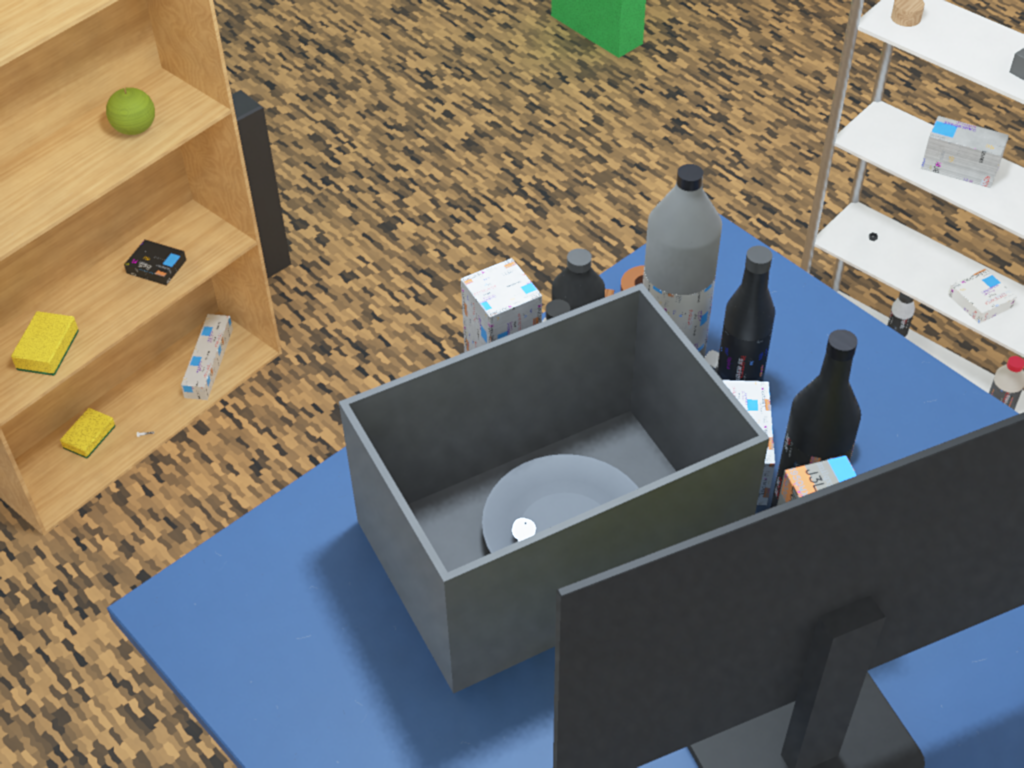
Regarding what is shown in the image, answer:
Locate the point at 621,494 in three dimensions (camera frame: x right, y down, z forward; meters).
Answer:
(0.130, 0.132, 1.728)

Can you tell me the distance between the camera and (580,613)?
3.709 feet

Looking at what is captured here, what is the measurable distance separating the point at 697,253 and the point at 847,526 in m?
0.565

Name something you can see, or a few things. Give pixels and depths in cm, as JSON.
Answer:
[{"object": "bottle", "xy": [684, 255], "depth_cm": 170.4}]

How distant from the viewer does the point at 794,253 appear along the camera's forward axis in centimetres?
314.4

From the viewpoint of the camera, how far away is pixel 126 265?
2.655 meters

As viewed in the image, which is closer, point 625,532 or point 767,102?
point 625,532

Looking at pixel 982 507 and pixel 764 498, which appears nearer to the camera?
pixel 982 507

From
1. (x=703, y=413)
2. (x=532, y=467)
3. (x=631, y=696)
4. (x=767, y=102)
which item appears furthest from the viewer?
(x=767, y=102)

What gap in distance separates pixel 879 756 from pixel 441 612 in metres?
0.482

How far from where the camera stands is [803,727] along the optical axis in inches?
56.36

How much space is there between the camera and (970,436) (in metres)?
1.197

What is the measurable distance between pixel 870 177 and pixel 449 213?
0.961 m

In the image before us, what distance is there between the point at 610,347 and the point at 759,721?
0.463m

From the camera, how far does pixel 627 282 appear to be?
196.1 cm

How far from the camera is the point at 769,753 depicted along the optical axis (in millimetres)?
1517

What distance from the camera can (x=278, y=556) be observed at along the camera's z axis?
5.573 feet

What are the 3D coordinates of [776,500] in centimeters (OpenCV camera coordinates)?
(31.0, 13.6, 170.1)
